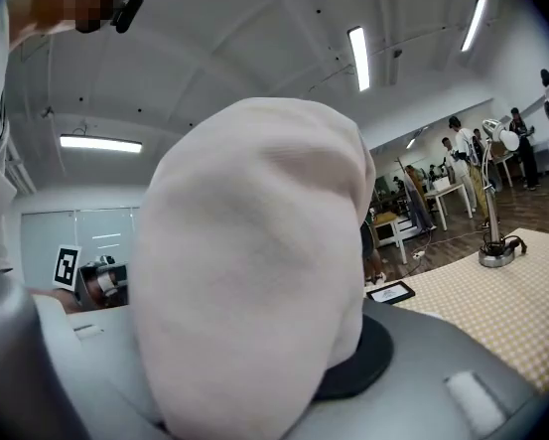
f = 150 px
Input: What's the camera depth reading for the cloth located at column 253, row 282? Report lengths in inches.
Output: 3.6 inches
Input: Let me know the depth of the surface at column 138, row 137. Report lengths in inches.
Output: 77.0 inches
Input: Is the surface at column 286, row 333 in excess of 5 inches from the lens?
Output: no
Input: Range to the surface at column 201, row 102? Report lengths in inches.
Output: 80.8 inches
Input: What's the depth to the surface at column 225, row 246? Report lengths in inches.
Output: 3.6 inches
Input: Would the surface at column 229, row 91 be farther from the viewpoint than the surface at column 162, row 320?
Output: yes
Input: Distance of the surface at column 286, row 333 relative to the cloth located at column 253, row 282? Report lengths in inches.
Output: 1.6 inches
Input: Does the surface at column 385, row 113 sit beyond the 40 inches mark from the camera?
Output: yes
